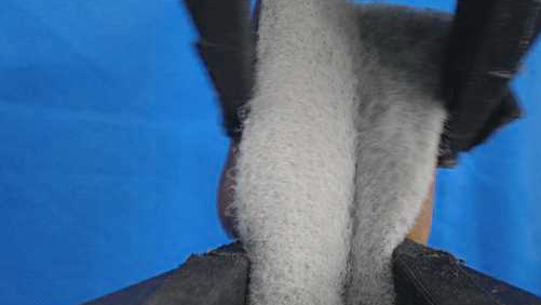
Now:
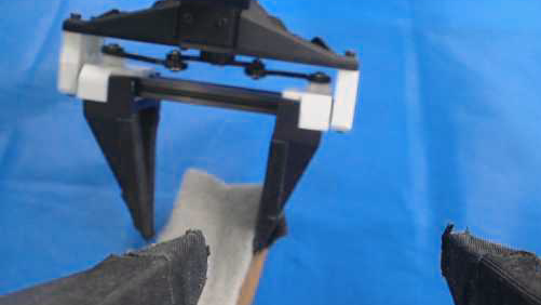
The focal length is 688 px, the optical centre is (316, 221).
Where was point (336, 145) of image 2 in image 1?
hidden
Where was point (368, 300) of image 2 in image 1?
out of view
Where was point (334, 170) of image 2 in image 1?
hidden
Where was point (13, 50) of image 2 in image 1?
out of view
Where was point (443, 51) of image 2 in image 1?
out of view
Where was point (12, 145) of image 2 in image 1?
out of view
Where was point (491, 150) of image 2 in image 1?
out of view
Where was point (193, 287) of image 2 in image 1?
on the gripper
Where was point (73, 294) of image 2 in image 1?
on the gripper
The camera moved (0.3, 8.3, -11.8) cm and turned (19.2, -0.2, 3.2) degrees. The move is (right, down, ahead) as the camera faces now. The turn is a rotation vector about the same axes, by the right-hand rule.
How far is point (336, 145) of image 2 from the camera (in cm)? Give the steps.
In image 1: hidden, so can't triangulate
Depth by eye ≈ 44.3 cm
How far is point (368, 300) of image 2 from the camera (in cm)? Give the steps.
In image 1: out of view, so can't triangulate
Depth by eye ≈ 37.8 cm
